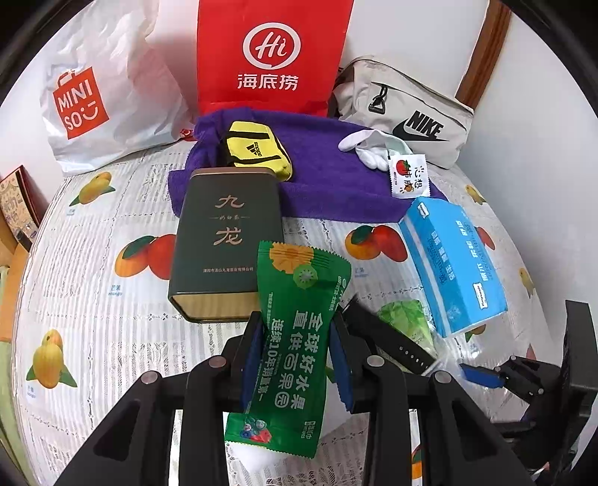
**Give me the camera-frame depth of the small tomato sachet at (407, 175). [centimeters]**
Its depth is about 28.2 centimeters.

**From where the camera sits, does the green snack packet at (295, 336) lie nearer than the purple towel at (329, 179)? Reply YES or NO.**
YES

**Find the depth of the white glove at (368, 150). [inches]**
It's about 12.7 inches away.

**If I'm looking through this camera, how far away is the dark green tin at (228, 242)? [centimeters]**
Its depth is about 14.5 centimeters.

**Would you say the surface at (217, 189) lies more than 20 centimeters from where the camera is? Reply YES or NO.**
NO

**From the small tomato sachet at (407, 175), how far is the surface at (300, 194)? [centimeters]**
17.2 centimeters

